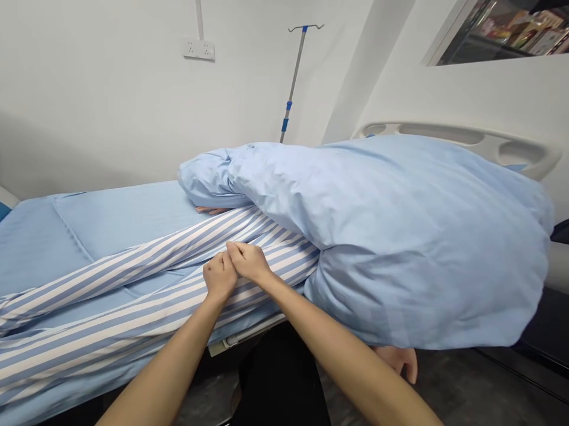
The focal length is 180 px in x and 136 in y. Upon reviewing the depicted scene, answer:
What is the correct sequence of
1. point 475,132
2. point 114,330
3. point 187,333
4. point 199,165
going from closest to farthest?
point 187,333, point 114,330, point 199,165, point 475,132

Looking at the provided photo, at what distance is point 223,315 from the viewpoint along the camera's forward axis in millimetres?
342

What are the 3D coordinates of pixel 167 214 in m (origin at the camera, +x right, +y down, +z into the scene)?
(-0.481, 0.004, 0.673)

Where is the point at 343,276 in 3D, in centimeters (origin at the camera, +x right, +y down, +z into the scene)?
(9.8, 14.6, 34.9)

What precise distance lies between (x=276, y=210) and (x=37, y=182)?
1610 millimetres

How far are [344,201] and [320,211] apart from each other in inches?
1.81

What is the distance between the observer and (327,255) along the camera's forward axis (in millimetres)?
371

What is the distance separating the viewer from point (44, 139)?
3.663 ft

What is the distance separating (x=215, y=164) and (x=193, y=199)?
224mm

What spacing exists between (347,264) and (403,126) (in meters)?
1.335

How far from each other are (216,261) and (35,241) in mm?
657

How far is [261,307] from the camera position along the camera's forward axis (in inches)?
15.94

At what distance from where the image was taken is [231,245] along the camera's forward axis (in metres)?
0.344

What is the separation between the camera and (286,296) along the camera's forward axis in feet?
0.969

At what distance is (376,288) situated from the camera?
32.4 centimetres

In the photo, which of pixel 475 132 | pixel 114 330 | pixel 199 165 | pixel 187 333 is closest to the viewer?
pixel 187 333

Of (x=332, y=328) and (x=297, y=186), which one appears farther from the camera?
(x=297, y=186)

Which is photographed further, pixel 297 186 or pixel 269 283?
pixel 297 186

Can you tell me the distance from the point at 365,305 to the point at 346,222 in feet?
0.591

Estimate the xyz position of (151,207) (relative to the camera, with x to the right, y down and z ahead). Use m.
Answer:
(-0.573, -0.035, 0.691)

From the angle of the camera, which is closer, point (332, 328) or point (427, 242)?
point (332, 328)

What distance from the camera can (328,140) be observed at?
56.39 inches

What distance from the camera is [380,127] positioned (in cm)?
127.8
